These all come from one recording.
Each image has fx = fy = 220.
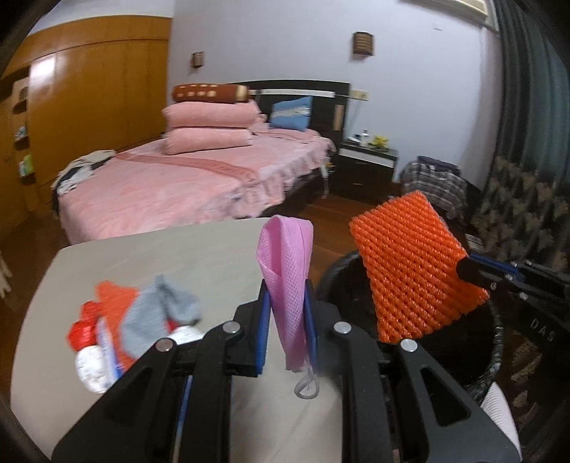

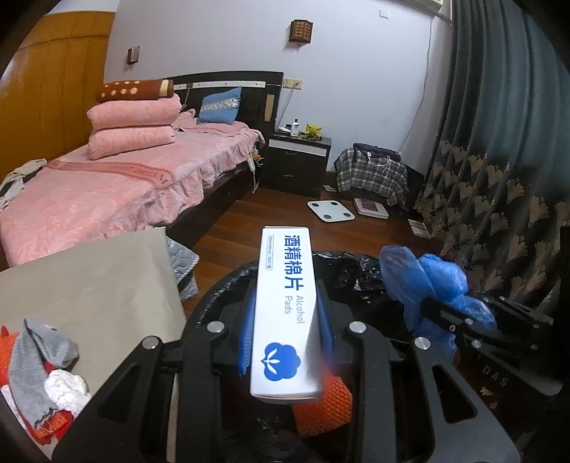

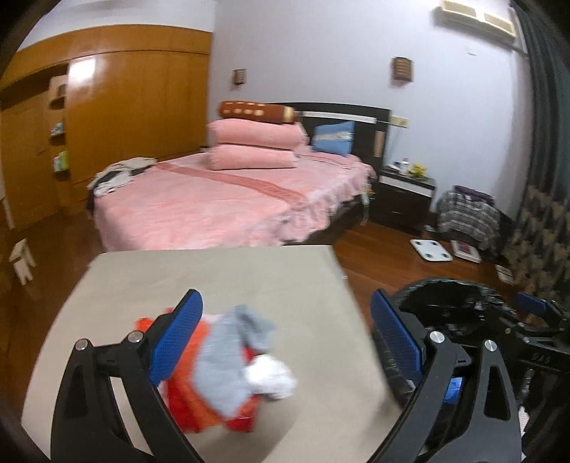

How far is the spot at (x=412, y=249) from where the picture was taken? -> 1.46 m
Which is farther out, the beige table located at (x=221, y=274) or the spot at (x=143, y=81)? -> the spot at (x=143, y=81)
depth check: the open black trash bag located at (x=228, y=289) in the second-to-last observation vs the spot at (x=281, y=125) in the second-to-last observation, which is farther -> the spot at (x=281, y=125) in the second-to-last observation
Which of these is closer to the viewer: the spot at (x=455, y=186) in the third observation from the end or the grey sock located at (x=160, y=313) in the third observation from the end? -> the grey sock located at (x=160, y=313) in the third observation from the end
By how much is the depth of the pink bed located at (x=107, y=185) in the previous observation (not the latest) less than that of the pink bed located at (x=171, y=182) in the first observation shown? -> 0.20 m
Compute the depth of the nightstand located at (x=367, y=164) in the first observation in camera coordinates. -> 1.63 m
